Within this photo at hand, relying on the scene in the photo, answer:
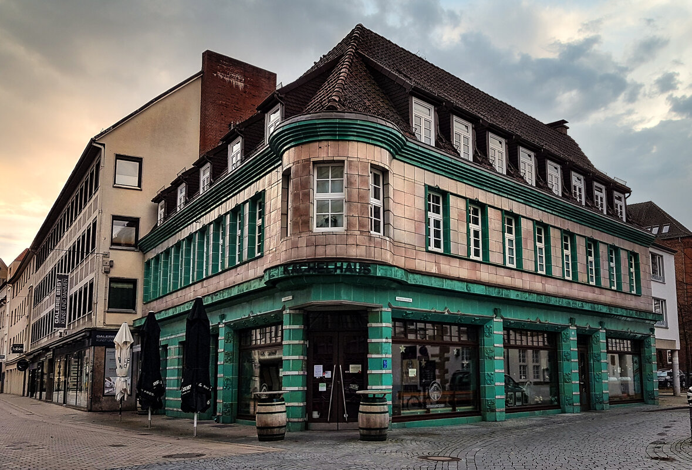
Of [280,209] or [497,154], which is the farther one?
[497,154]

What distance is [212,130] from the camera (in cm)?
3775

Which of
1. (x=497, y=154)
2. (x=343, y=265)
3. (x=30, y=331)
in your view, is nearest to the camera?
(x=343, y=265)

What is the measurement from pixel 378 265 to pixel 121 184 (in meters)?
21.8

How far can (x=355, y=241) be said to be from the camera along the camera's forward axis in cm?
1770

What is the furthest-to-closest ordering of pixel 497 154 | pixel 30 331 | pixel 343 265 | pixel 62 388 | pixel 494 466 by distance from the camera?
pixel 30 331 > pixel 62 388 > pixel 497 154 > pixel 343 265 > pixel 494 466

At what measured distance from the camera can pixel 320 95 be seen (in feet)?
64.9

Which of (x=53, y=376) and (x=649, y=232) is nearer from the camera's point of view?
(x=649, y=232)

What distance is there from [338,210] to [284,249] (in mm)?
1773

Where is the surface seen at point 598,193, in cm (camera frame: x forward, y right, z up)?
(3092, 1141, 188)

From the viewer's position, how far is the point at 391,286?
1858cm

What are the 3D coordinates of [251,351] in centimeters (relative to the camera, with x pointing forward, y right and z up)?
(2248, -310, -381)

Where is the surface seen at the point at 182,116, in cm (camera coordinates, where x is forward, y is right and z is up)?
(3712, -884, 642)

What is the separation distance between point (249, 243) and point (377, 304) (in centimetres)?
571

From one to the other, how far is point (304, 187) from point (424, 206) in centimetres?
420

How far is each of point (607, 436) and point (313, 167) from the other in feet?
33.1

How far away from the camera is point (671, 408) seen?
2845 centimetres

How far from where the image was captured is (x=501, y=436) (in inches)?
675

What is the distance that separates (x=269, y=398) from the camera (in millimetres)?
15898

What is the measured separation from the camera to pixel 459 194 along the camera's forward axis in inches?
862

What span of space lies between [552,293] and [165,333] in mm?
16695

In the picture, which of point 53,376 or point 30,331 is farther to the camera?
point 30,331

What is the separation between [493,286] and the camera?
22438 millimetres
